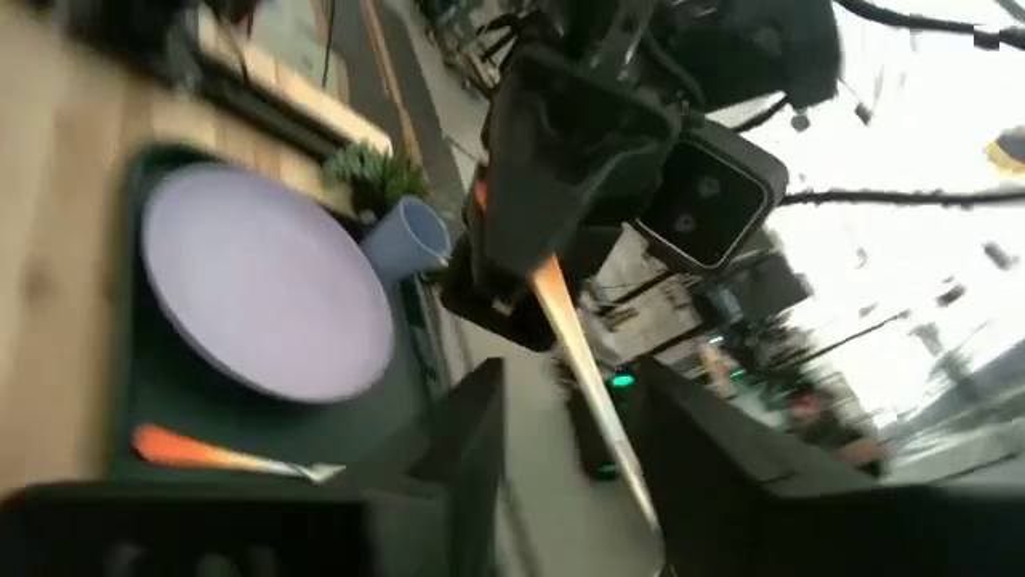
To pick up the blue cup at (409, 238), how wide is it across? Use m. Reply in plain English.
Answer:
The breadth of the blue cup at (409, 238) is about 0.110 m.
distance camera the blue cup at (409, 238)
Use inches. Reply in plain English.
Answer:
The depth of the blue cup at (409, 238) is 25.0 in.
